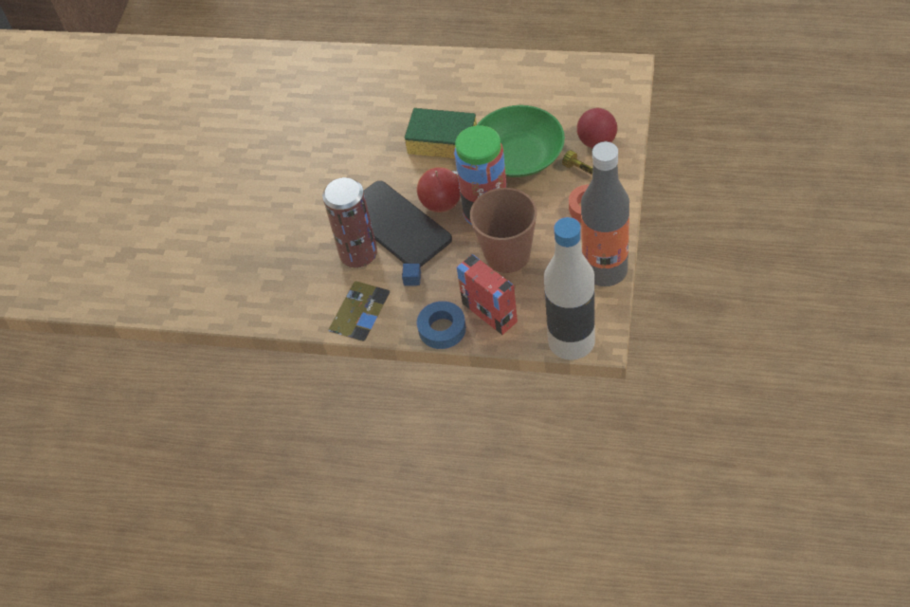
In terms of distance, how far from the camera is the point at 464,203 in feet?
5.621

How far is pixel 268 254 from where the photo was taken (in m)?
1.750

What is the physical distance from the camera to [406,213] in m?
1.758

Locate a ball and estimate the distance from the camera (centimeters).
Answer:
(596, 127), 175.9 centimeters

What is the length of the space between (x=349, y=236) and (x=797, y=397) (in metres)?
1.287

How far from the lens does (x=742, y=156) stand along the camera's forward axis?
297.7 centimetres

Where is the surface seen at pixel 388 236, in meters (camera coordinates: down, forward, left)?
(-0.092, 1.737, 0.092)

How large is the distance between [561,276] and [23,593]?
154.4 centimetres

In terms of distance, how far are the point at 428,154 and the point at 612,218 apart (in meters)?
0.372

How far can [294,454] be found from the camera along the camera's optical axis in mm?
2629

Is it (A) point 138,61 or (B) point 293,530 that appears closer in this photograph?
(A) point 138,61

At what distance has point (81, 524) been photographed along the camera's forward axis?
258.3 cm

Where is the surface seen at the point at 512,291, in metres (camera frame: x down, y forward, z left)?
(-0.015, 1.585, -0.072)

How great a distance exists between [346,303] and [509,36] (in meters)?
1.764

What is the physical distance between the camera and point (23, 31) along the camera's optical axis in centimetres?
206.9

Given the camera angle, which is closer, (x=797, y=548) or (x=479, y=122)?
(x=479, y=122)

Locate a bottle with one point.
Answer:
(570, 294)

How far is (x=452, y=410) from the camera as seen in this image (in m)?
2.654

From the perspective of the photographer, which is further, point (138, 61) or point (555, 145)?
point (138, 61)
